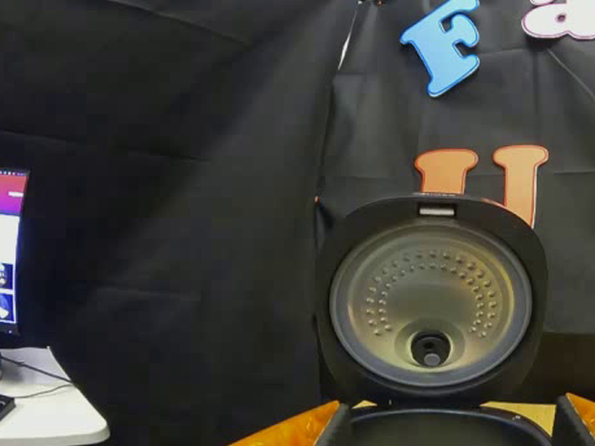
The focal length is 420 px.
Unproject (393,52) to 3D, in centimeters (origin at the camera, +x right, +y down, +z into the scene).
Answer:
(24.5, -57.3, 110.6)

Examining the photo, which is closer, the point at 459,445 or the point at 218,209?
the point at 459,445

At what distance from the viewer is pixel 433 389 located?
36.4cm

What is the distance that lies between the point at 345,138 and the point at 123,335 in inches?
30.93

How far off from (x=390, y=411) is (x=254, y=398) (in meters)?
0.695

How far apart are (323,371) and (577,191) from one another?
80.4 centimetres

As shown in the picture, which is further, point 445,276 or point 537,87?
point 537,87

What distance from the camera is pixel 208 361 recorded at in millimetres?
913

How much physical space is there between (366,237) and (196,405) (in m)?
0.763

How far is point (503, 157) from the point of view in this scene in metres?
0.826

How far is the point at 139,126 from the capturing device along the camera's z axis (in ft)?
2.813

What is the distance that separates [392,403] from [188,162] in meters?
0.742

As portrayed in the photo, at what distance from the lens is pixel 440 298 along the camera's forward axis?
367mm

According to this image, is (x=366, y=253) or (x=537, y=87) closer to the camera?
(x=366, y=253)

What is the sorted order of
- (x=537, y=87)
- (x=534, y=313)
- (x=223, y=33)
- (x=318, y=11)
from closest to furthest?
(x=534, y=313) → (x=537, y=87) → (x=223, y=33) → (x=318, y=11)

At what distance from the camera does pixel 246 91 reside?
1.006m

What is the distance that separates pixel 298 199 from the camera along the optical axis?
1084 millimetres

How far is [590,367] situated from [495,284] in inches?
20.20

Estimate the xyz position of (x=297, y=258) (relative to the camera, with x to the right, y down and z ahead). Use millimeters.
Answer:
(-2, 103, 1068)

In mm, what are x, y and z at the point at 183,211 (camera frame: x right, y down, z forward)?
(-264, -28, 919)

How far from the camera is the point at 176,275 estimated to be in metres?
0.902

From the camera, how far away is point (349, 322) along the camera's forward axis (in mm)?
392

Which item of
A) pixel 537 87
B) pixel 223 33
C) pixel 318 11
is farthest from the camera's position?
pixel 318 11
